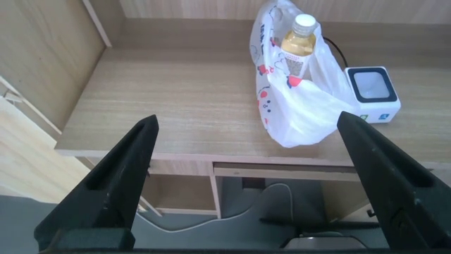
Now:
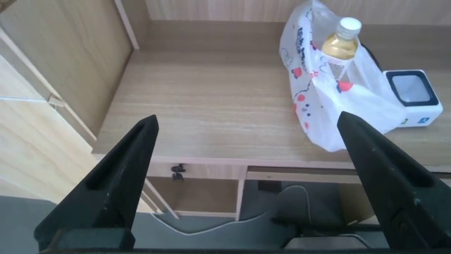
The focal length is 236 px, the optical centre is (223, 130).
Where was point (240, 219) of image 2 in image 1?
[222, 217]
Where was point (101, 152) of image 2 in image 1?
[65, 147]
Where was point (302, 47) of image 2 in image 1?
[262, 44]
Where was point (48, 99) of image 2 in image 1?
[4, 95]
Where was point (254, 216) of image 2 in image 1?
[237, 214]
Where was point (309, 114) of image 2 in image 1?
[269, 110]
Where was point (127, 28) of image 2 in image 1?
[98, 26]
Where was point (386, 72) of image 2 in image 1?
[348, 69]
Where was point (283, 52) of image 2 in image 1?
[253, 49]
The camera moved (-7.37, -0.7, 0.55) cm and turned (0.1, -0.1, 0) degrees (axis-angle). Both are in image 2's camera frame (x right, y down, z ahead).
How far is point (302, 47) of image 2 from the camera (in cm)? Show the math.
In image 1: (262, 44)
Lens distortion: small
Corrected for the turn = (262, 44) rotated by (-0.1, 0.1, 0) degrees = (262, 44)
Disparity in x = 262 − 302 = -40 px
Pixels from centre = 262 − 223 = 39 px
Depth = (focal length × move right − pixels from centre × move ahead) ÷ disparity = (236 × (-7.37) − 39 × 0.55) ÷ (-40) = (-1739.32 − 21.45) ÷ (-40) = -1760.77 ÷ (-40) = 44.0 cm
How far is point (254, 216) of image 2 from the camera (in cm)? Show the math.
In image 1: (237, 214)
Lens distortion: small
Corrected for the turn = (237, 214) rotated by (-0.1, 0.1, 0) degrees = (237, 214)
Disparity in x = 237 − 254 = -17 px
Pixels from centre = 237 − 223 = 14 px
Depth = (focal length × move right − pixels from centre × move ahead) ÷ disparity = (236 × (-7.37) − 14 × 0.55) ÷ (-17) = (-1739.32 − 7.7) ÷ (-17) = -1747.02 ÷ (-17) = 102.8 cm
